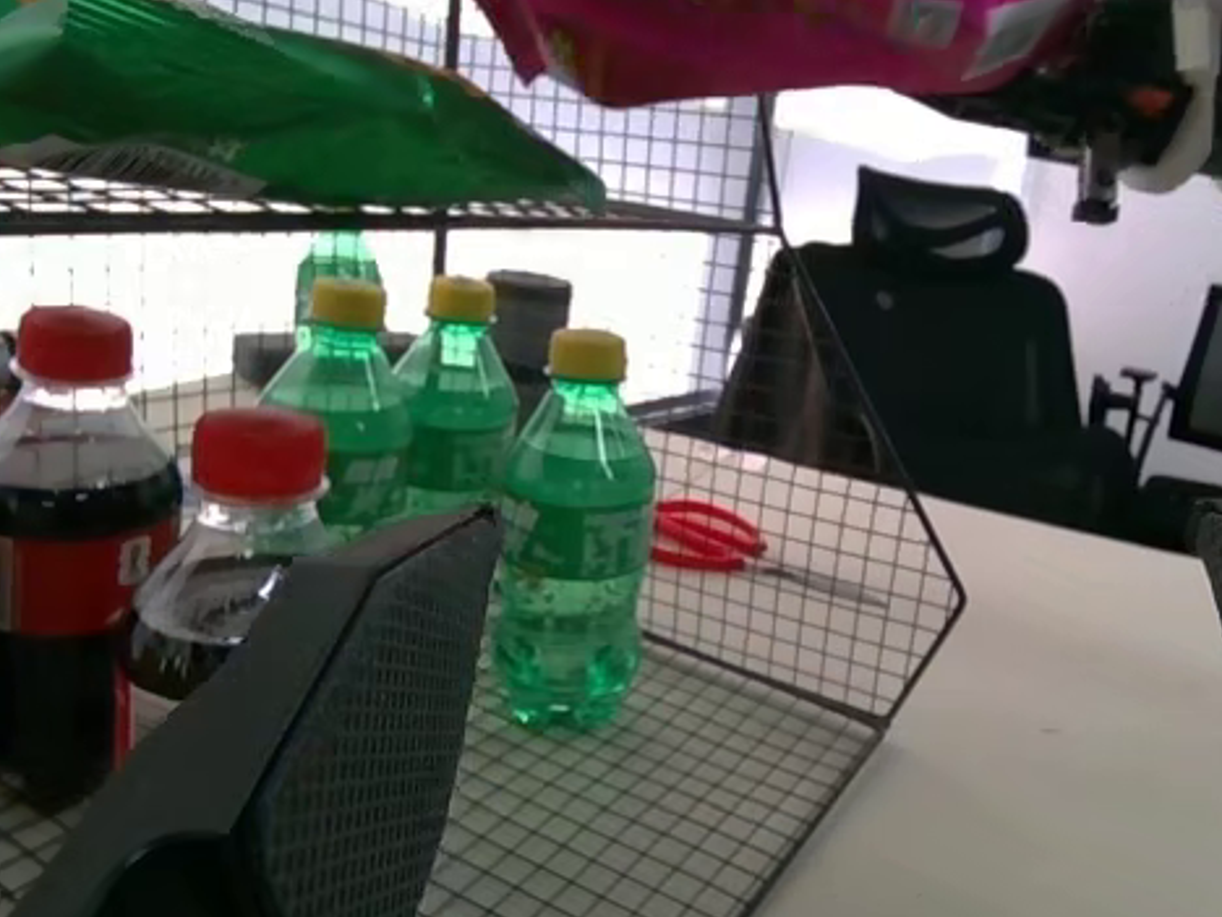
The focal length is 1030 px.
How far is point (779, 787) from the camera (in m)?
0.40
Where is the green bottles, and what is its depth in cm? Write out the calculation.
Location: (554, 547)
Edges: (566, 728), (585, 329)
Size in the image = √((585 - 566)² + (728 - 329)²) = 399 px
Actual size ≈ 15.7 cm
Depth = focal length · actual size / size in the image = 1030 · 15.7 / 399 = 40.5 cm
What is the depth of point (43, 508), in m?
0.28
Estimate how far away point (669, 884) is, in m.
0.34
